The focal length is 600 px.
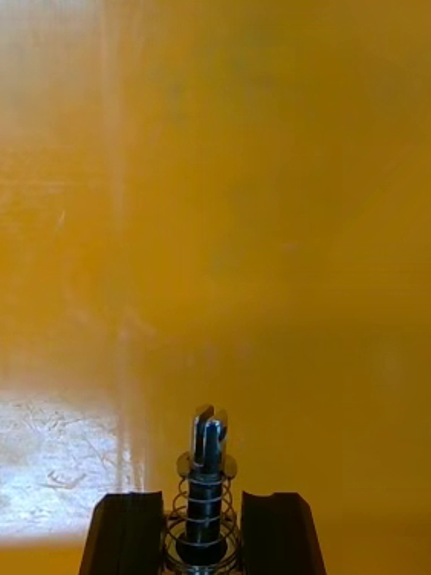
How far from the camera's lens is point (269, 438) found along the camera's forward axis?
0.171 meters

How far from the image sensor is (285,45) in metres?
0.129

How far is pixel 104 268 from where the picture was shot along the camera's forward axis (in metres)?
0.147

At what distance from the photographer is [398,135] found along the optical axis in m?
0.139

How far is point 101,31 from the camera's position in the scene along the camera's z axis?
0.125 m

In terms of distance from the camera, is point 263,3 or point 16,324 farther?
point 16,324

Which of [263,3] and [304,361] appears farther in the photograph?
[304,361]

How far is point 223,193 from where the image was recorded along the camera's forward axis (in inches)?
5.58

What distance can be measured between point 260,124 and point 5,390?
0.094 m

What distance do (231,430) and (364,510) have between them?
0.050 metres

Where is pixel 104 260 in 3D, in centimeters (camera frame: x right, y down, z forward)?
(-2.7, -0.7, 14.6)

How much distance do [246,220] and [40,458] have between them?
87 millimetres

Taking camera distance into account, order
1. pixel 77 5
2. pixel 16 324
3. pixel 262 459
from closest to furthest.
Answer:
pixel 77 5
pixel 16 324
pixel 262 459

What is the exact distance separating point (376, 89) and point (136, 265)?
0.070m

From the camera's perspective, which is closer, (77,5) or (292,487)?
(77,5)

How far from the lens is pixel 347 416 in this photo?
0.170 metres

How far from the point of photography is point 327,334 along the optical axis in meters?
0.159

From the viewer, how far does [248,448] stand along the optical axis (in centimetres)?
17.2

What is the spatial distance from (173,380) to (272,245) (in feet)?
0.147

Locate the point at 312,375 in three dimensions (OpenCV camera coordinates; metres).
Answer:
(0.026, 0.023, 0.164)

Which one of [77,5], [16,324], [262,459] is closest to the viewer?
[77,5]

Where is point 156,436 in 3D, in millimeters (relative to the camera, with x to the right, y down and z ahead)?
(-16, 40, 168)

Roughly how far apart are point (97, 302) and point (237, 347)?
3.8 cm
